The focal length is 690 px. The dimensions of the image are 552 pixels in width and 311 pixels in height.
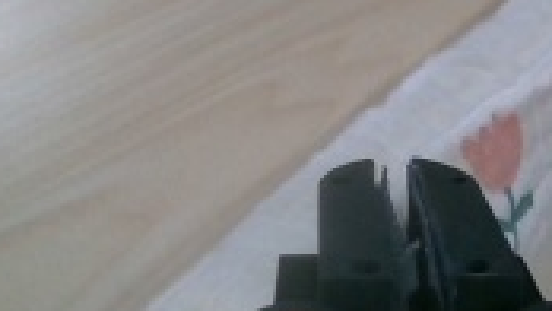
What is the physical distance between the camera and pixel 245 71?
26.1cm

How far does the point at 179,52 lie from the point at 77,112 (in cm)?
4.7

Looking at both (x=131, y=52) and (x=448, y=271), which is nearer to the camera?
(x=448, y=271)

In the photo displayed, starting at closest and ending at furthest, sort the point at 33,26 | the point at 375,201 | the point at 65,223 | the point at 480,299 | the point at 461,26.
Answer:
the point at 480,299 → the point at 375,201 → the point at 65,223 → the point at 33,26 → the point at 461,26

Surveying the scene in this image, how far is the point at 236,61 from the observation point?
0.264m

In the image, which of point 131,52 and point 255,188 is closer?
point 255,188

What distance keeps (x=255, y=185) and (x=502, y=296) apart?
0.155m

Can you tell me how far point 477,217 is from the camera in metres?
0.088

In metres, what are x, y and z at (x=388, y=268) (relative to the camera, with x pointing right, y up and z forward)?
(0.013, -0.013, 0.078)

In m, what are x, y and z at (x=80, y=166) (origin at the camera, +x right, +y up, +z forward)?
(-0.062, -0.004, 0.224)

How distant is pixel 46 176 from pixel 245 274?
2.86 inches

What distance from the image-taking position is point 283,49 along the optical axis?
27.3 cm

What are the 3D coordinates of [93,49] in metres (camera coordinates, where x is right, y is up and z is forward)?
(-0.067, 0.039, 0.262)

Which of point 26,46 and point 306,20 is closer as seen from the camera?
point 26,46

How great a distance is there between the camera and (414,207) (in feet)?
0.335

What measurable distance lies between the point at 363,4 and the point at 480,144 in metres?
0.153

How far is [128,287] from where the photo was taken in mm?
197

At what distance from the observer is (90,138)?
233 mm

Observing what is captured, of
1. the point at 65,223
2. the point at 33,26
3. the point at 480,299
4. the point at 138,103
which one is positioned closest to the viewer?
the point at 480,299

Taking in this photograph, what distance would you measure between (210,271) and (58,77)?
0.097 m

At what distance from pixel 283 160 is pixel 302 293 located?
5.95 inches

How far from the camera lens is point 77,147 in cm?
22.9

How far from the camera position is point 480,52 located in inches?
10.93
